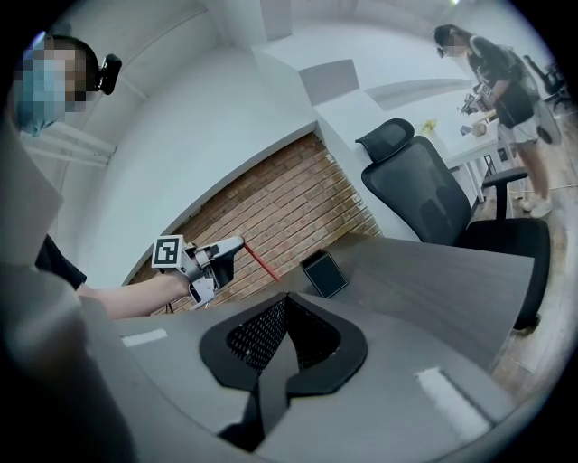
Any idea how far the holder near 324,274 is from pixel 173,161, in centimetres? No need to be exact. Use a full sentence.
The estimated distance from pixel 173,161 to the holder near 324,274 is 110 cm.
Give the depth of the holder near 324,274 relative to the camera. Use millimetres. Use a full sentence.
The holder near 324,274 has a depth from the camera of 367 mm.
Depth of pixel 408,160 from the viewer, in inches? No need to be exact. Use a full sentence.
In this image, the depth of pixel 408,160 is roughly 19 in.
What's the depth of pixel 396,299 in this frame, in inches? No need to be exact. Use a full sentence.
In this image, the depth of pixel 396,299 is roughly 8 in.
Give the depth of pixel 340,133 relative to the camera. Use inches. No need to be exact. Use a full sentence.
From where the picture was taken, pixel 340,133 is about 24 in away.
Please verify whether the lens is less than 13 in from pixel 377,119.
No
